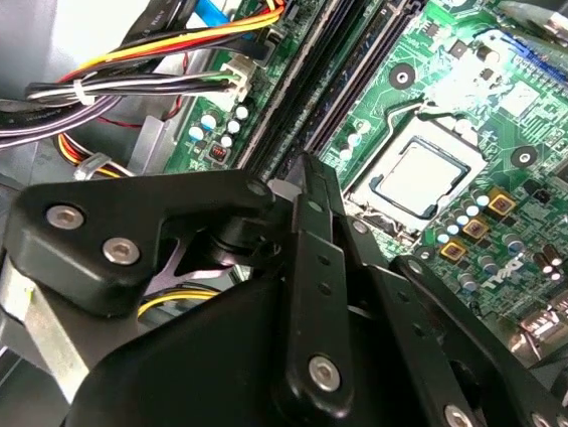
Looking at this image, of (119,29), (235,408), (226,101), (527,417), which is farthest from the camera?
(119,29)

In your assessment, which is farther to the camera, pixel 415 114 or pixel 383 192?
pixel 383 192

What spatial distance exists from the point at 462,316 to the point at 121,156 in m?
0.208

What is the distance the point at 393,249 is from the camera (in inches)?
9.31

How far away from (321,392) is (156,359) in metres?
0.026

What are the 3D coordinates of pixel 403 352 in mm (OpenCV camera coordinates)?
(23, 27, 78)

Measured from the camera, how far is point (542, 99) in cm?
18.2

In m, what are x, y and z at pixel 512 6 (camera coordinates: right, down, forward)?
(0.077, -0.069, 0.131)

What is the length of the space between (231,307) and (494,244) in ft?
0.648

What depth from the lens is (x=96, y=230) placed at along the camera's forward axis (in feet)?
0.247

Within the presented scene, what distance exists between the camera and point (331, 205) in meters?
0.138

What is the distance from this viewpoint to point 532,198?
0.210 metres

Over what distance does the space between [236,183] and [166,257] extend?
1.14 inches

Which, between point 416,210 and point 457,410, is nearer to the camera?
point 457,410

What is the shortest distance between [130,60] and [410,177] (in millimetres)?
141

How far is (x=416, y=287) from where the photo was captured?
117mm

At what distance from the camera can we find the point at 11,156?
7.14 inches

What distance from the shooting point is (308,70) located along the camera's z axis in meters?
0.182

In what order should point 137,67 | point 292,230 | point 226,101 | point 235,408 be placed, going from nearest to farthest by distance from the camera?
point 235,408 → point 292,230 → point 137,67 → point 226,101

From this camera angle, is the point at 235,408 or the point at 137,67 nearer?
the point at 235,408

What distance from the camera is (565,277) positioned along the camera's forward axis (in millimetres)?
233

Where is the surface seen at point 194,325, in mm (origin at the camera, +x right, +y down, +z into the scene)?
(-16, 20, 71)

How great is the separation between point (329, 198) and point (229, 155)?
0.281ft
